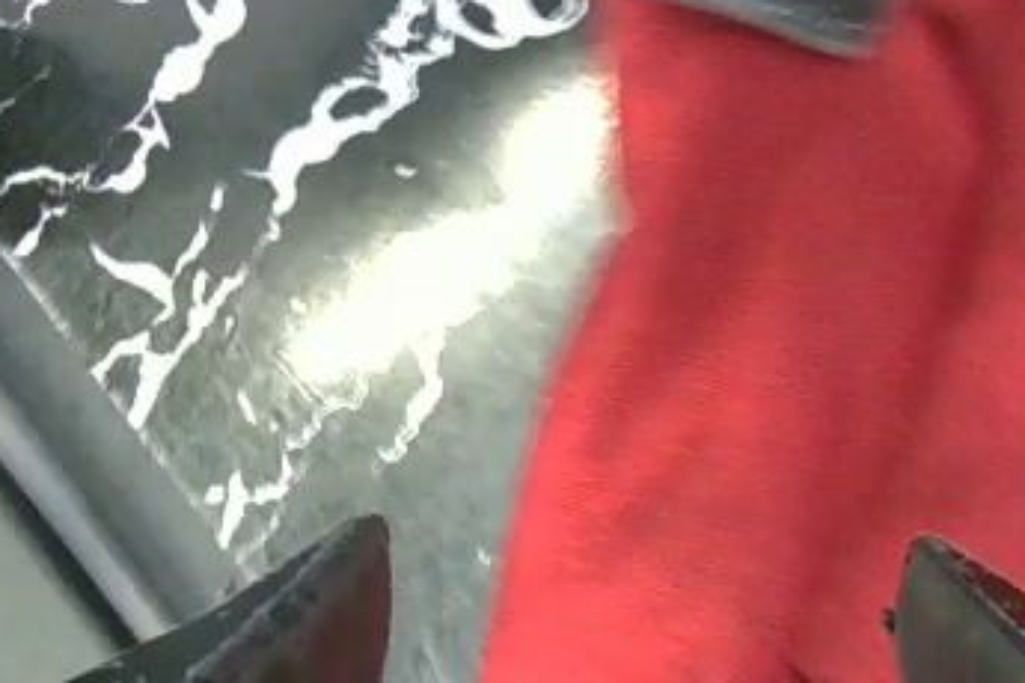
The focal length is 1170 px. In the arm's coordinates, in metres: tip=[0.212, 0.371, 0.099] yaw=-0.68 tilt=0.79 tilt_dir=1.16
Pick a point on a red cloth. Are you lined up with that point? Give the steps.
Red cloth: pixel (1005, 286)
Where the gripper would land if lowered vertically: (720, 485)
Error right in the image: about 0.048 m
Error up in the image: about 0.034 m
Image right, in the arm's axes = (cos(yaw), sin(yaw)) = (cos(-0.68), sin(-0.68)) = (0.778, -0.629)
Image up, in the arm's axes = (-sin(yaw), cos(yaw)) = (0.629, 0.778)
Move = error right * image right + error up * image up = 0.048 * (0.778, -0.629) + 0.034 * (0.629, 0.778) = (0.059, -0.004) m
Target = tip + move = (0.212, 0.371) + (0.059, -0.004) = (0.271, 0.367) m
Length of the move = sqrt(0.059^2 + (-0.004)^2) = 0.059 m
Lined up (within 0.02 m)? 0.059 >= 0.02, so no
